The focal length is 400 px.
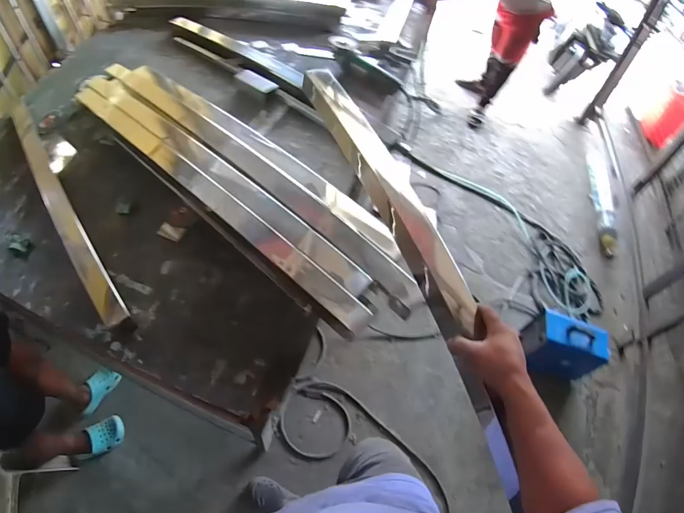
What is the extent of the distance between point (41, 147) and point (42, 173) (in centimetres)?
13.1

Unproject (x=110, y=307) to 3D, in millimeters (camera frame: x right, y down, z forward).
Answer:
(-429, 86, 657)

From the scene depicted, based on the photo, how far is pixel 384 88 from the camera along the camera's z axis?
44.12 inches

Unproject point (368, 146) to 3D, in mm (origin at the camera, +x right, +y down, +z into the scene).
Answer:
(49, -190, 676)

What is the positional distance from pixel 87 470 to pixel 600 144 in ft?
11.844

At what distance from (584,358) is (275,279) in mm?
1391

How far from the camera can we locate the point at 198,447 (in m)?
1.205

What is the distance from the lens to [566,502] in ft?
1.096

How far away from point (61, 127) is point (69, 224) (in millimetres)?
470

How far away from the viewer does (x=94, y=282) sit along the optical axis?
0.670 metres

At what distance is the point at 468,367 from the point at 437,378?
0.975 meters

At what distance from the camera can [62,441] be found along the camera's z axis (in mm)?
1006

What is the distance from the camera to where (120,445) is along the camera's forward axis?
1161mm

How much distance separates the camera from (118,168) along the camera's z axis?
849 mm

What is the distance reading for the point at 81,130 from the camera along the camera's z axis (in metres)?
0.932

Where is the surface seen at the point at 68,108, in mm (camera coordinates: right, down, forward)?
(-820, -501, 984)

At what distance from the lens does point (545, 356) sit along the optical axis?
1.432m

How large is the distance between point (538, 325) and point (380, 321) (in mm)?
641
